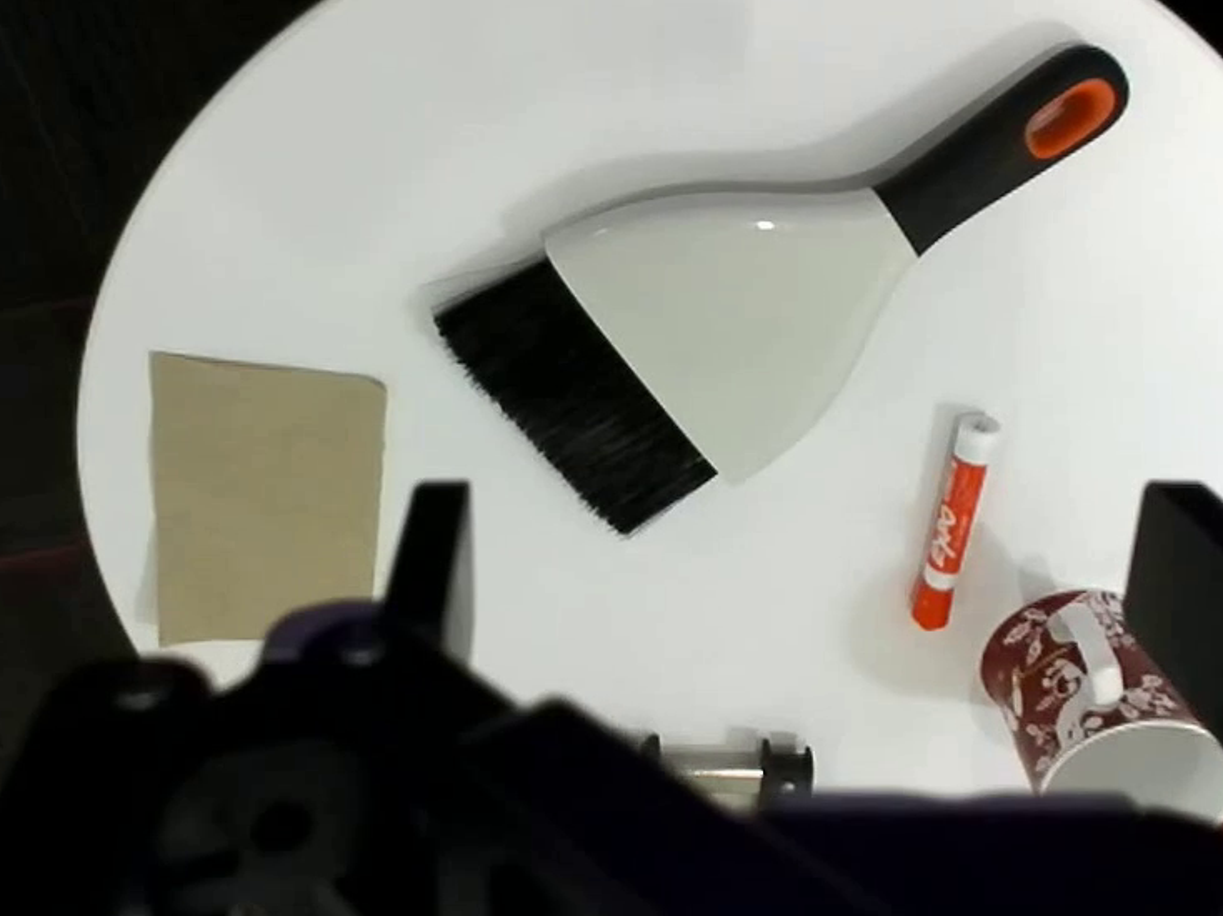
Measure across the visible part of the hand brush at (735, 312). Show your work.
True size ≈ 25.6 cm
Edges: (512, 419), (1084, 146)
Size in pixels = √((1084 − 512)² + (419 − 146)²) = 634 px
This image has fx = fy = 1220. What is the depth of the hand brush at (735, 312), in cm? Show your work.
Distance = focal length × true size / size in pixels = 1220 × 25.6 / 634 = 49.3 cm
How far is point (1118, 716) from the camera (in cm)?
54.1
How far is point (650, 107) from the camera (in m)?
0.490
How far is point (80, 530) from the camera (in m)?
1.471
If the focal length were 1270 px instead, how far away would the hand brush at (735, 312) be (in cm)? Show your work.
Distance = focal length × true size / size in pixels = 1270 × 25.6 / 634 = 51.3 cm
